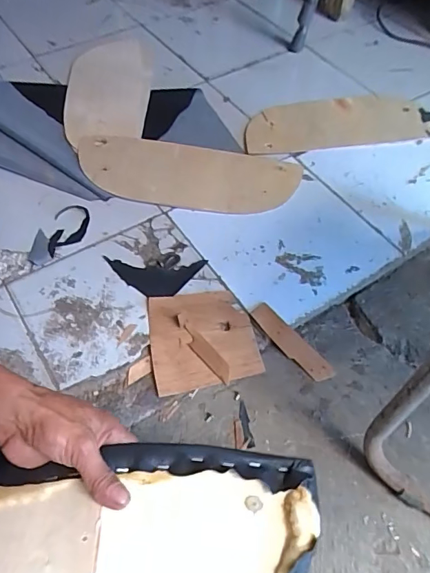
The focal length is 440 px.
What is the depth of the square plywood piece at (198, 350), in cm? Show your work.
Edge pixels: (150, 352), (253, 329)
True span ≈ 15.9 cm
Span in pixels = √((253 - 150)² + (352 - 329)²) = 106 px
Depth = focal length · true span / span in pixels = 440 · 15.9 / 106 = 66.0 cm
